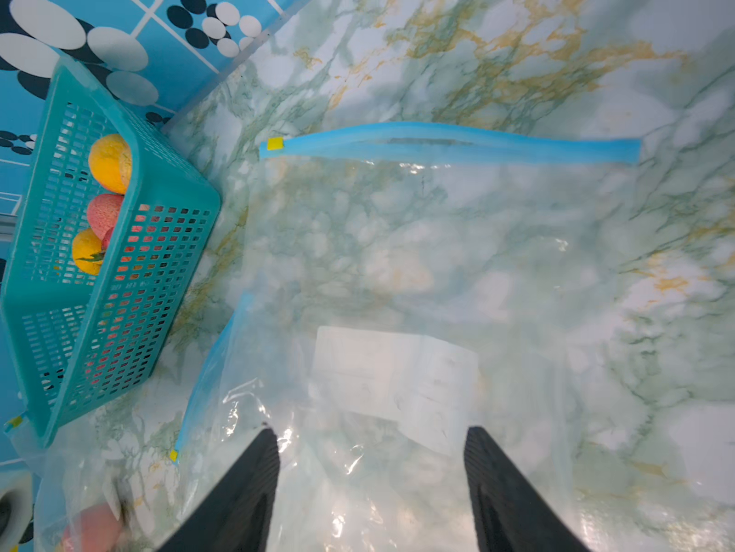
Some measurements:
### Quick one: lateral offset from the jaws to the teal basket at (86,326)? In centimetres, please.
Left 26.8 cm.

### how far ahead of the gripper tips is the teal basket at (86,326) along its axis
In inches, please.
Approximately 6.9 in.

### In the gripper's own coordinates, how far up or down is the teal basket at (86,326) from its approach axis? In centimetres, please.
Down 8.9 cm.

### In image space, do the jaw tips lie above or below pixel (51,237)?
Below.

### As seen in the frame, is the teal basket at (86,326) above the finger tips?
Yes.

